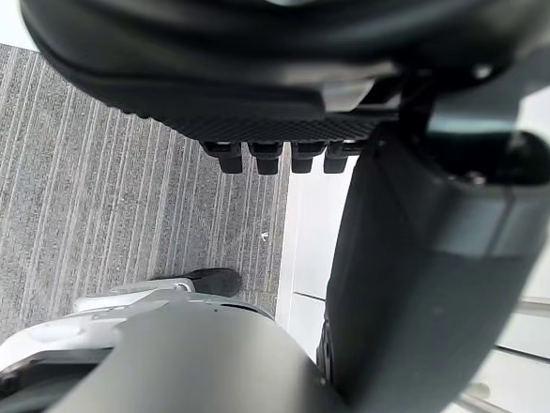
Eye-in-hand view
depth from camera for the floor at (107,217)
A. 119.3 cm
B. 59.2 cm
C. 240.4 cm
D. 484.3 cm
B
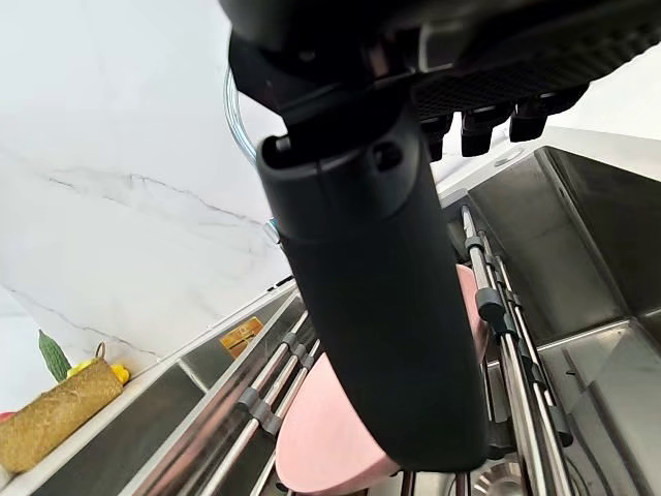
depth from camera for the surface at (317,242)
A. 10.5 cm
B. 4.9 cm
B
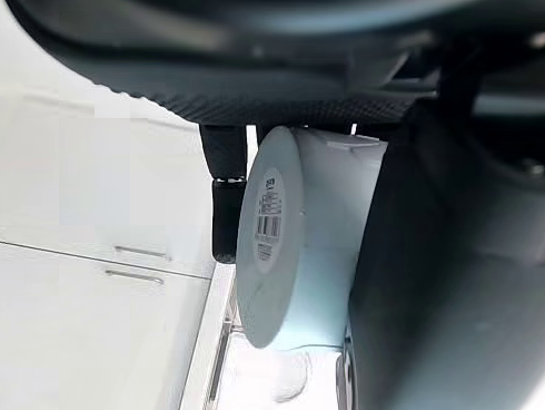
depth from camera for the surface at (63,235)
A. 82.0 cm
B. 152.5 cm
A
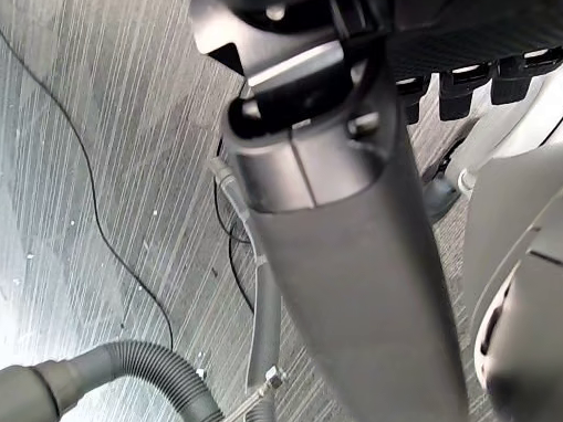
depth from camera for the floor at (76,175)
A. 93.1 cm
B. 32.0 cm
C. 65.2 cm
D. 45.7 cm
A
